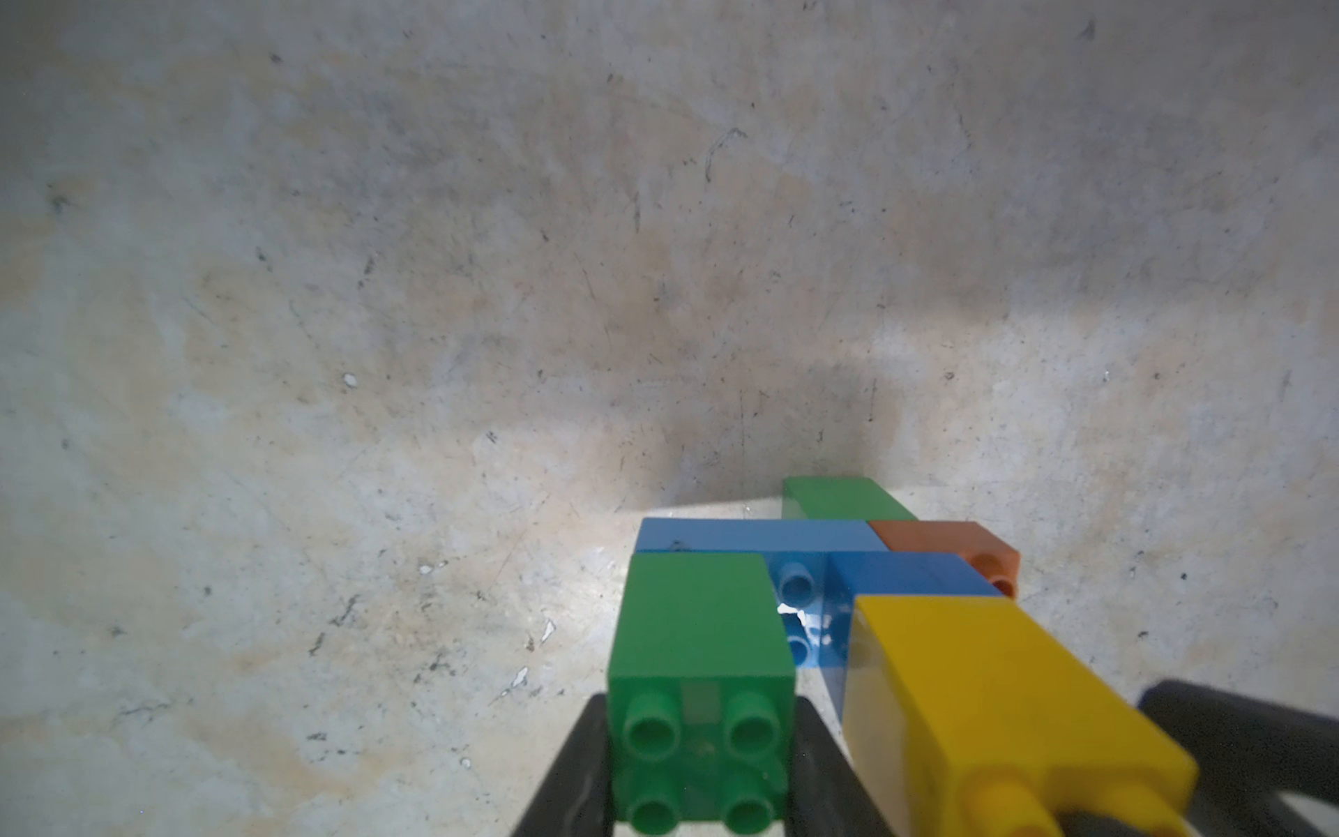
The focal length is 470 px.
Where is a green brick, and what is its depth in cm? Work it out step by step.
Location: (699, 660)
Endpoints: (608, 693), (793, 693)
Span in the image = 793 - 608 = 185 px
Actual span ≈ 2.7 cm
Depth = focal length × actual span / span in the image = 470 × 2.7 / 185 = 6.9 cm
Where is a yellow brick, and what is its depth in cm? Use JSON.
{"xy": [992, 739], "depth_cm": 5.8}
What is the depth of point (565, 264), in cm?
14.3
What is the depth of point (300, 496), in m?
0.152
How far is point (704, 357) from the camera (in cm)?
15.3
